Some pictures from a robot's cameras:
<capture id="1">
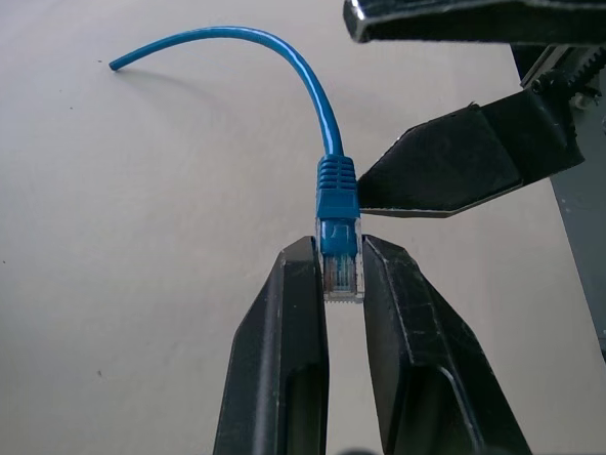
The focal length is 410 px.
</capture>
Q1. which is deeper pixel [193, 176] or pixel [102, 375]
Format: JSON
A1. {"result": "pixel [193, 176]"}

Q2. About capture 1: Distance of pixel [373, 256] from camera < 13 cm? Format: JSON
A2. {"result": true}

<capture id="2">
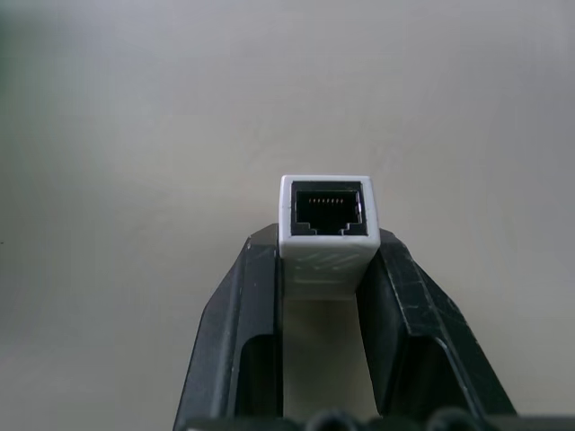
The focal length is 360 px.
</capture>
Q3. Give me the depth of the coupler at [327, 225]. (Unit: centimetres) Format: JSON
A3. {"result_cm": 8.3}

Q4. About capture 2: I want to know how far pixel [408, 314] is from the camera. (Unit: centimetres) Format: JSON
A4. {"result_cm": 6.2}

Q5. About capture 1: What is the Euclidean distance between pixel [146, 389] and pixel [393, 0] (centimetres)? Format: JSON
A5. {"result_cm": 13.9}

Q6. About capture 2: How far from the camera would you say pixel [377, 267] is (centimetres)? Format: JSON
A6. {"result_cm": 7.4}

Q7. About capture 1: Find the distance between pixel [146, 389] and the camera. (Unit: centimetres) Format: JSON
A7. {"result_cm": 14.0}

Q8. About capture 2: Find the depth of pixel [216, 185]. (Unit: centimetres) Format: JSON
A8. {"result_cm": 11.7}

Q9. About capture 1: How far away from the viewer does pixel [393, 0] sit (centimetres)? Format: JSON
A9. {"result_cm": 6.3}

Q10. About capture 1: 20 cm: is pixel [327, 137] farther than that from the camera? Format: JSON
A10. {"result": false}

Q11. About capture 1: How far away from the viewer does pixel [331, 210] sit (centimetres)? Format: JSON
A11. {"result_cm": 10.5}

